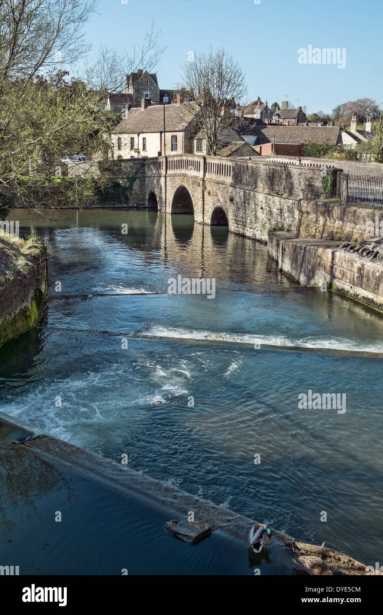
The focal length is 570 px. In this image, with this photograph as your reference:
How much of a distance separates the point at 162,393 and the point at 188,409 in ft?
2.68

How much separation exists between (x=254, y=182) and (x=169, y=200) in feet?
49.8

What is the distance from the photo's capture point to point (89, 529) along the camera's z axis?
648 centimetres

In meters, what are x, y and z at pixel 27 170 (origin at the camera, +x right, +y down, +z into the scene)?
(-3.75, -3.12, 12.96)

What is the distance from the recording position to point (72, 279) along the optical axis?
71.5ft

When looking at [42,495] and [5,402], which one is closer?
[42,495]

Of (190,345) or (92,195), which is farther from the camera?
(92,195)

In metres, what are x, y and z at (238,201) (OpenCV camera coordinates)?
(2.78, -6.24, 33.50)

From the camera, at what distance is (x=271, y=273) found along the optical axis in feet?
76.2

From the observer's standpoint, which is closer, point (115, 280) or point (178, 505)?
point (178, 505)

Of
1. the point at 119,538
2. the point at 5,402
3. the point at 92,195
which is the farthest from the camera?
the point at 92,195

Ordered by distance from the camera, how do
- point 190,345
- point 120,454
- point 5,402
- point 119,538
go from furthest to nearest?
point 190,345 > point 5,402 > point 120,454 > point 119,538

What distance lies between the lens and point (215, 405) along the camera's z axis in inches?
408

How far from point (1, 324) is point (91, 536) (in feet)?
25.3

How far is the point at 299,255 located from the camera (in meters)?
21.5

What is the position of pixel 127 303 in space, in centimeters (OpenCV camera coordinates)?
(-203, -13, 1794)

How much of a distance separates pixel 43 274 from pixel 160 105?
44328mm

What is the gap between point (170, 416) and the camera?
991 centimetres

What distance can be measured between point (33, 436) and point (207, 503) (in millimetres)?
3128

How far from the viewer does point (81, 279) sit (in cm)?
2183

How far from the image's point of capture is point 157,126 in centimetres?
5562

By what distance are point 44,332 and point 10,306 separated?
52.1 inches

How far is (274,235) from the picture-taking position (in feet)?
85.4
